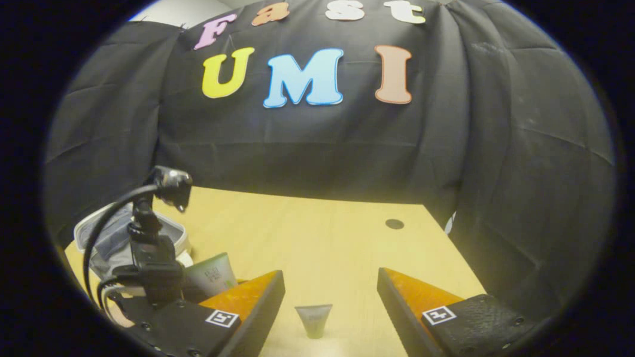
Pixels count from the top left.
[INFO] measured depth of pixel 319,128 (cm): 72.6
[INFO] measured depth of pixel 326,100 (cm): 69.5
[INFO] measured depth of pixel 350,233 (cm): 44.4
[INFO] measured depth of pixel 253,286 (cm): 11.2
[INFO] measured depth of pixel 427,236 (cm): 40.6
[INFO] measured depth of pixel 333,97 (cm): 68.8
